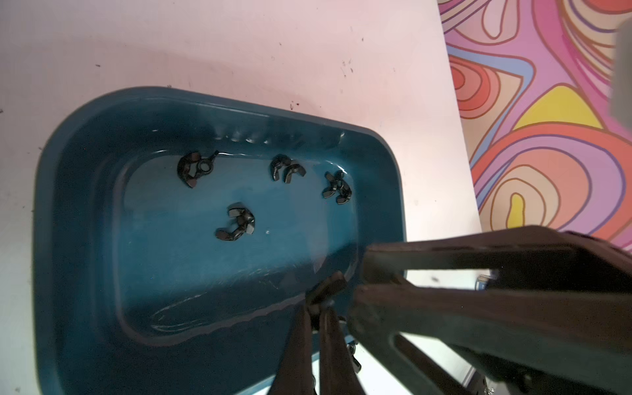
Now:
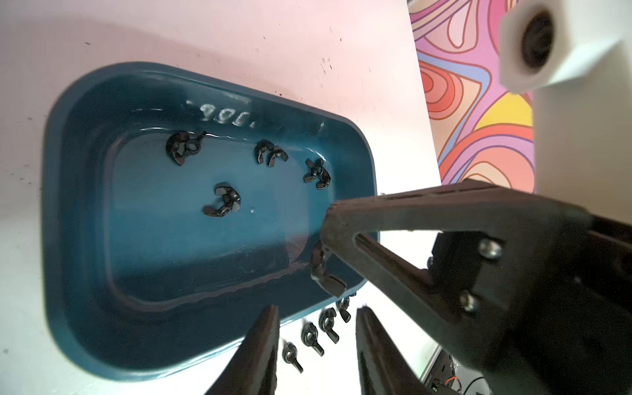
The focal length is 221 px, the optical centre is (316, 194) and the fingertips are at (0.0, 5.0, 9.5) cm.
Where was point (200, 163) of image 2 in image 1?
[212, 184]
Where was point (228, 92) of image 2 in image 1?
[241, 111]
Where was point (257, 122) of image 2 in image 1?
[272, 138]
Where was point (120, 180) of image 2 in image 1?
[130, 207]
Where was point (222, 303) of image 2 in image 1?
[237, 334]
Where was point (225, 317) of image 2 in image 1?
[241, 350]
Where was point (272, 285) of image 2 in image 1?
[289, 312]
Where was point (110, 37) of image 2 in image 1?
[119, 57]
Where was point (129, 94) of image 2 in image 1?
[136, 120]
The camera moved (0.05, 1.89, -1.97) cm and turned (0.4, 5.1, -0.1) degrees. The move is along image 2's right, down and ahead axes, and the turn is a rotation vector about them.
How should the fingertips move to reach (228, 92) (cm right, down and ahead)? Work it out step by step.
In image 1: (241, 111)
Lens distortion: small, but non-square pixels can throw off triangulation
Depth: about 15.7 cm
Right of the camera: about -6.3 cm
Down from the camera: about -6.8 cm
Offset = (right, down, depth) - fingertips = (-6.3, -6.8, 15.7) - (0.0, 5.0, 9.5) = (-6.3, -11.8, 6.2) cm
If I closed now, would that point be between the fingertips? no
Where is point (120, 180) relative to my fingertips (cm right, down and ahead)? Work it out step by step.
In image 1: (130, 207)
Lens distortion: small
With the camera's turn undone = (130, 207) rotated by (-0.4, -5.1, 0.1) degrees = (93, 209)
Parallax in y = 209 - 180 = 29 px
Pixels from centre = 209 - 194 = 15 px
Depth = (focal length * move down - pixels from centre * move ahead) / parallax = (221 * 1.89 - 15 * (-1.97)) / 29 = (417.69 - (-29.55)) / 29 = 447.24 / 29 = 15.4 cm
Right of the camera = (x - centre x) * depth / focal length = (120 - 316) * 15.4 / 221 = -13.7 cm
Down from the camera = (y - centre y) * depth / focal length = (180 - 194) * 15.4 / 221 = -1.0 cm
Offset = (right, down, depth) - fingertips = (-13.7, -1.0, 15.4) - (0.0, 5.0, 9.5) = (-13.7, -6.0, 5.9) cm
If I closed now, would that point be between the fingertips? no
